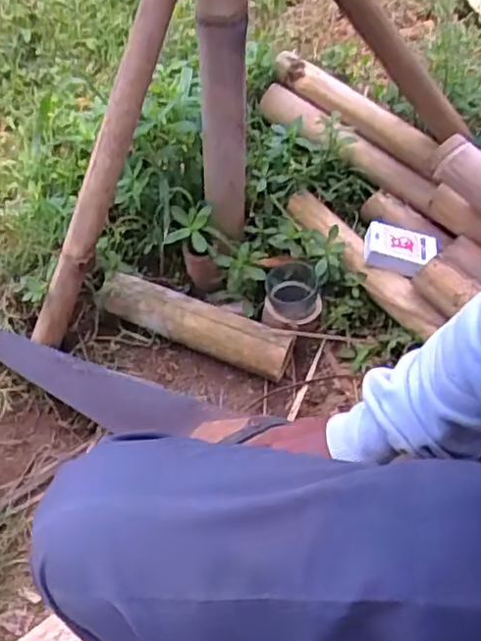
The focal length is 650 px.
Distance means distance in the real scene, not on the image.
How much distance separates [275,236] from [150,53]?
0.993 ft

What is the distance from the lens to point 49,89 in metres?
1.077

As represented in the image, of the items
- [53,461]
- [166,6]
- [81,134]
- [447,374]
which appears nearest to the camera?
[447,374]

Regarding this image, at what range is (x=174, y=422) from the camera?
0.726m

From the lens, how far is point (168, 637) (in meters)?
0.337

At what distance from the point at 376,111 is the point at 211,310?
0.403 metres

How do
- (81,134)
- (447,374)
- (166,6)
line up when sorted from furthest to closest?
(81,134)
(166,6)
(447,374)

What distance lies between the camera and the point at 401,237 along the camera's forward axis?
2.961ft

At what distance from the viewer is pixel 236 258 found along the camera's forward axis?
88.1 cm

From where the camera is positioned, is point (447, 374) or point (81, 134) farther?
point (81, 134)

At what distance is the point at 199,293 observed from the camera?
0.939m

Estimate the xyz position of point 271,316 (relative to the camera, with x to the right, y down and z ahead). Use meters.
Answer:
(0.041, -0.005, 0.881)

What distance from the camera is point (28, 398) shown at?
845mm

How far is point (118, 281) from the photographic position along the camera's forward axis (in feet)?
2.929

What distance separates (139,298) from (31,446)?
23.8 cm

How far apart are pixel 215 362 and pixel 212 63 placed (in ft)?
1.246

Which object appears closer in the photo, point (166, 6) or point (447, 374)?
point (447, 374)

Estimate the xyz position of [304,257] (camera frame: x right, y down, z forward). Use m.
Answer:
(0.089, -0.087, 0.903)

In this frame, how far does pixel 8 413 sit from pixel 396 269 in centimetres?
55.1

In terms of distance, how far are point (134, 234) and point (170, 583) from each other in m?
0.678

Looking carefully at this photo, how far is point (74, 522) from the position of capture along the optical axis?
0.340 m

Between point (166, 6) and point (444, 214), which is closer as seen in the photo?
point (166, 6)

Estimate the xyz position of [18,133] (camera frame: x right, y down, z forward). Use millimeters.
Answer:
(-350, -294, 1016)
